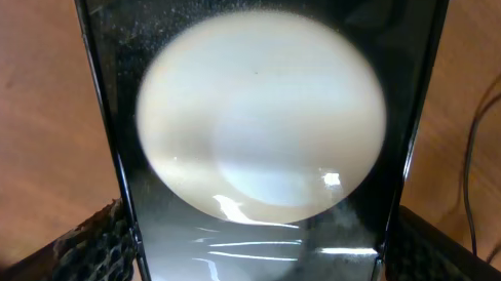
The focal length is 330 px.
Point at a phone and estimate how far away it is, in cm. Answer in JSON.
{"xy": [262, 21], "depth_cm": 6.9}
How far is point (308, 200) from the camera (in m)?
0.087
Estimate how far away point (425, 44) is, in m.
0.071
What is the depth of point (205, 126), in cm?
7.8
